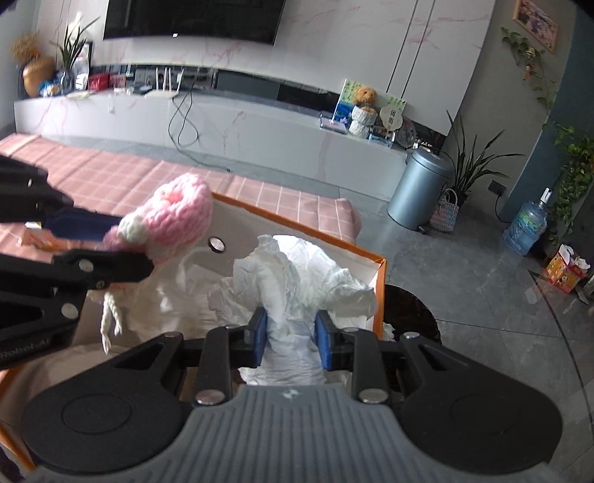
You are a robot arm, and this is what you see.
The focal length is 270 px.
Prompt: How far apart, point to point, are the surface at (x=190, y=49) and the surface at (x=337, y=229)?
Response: approximately 163cm

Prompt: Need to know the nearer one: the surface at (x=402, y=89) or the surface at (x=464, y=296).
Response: the surface at (x=464, y=296)

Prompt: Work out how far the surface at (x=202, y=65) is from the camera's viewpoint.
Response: approximately 142cm

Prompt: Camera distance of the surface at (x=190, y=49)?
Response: approximately 135cm

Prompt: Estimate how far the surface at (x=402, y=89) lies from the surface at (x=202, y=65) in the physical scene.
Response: approximately 124cm

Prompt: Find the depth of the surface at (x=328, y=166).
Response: approximately 153cm

